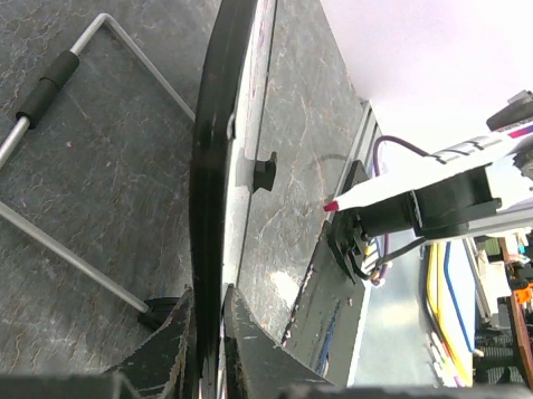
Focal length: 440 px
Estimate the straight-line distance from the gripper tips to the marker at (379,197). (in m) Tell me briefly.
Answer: About 0.069 metres straight-line.
